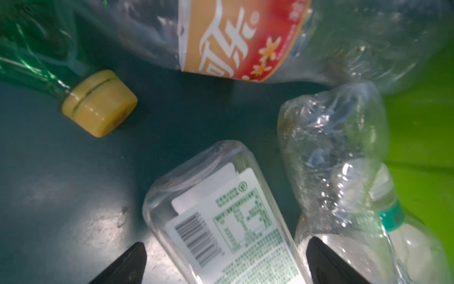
In a horizontally flipped copy of this image, which side of the yellow cap at x=98, y=103 would the orange-red labelled bottle at x=233, y=37 be on, left or right?
Options: right | left
left
To put the orange-red labelled bottle at x=233, y=37 on the opposite side of the yellow cap at x=98, y=103 in the camera's view, should it be moved right or left?
Options: right | left
left
Pulling a blind down over this picture from the top, which disappears first: the orange-red labelled bottle at x=233, y=37 or the yellow cap at x=98, y=103?
Options: the yellow cap | the orange-red labelled bottle
the orange-red labelled bottle
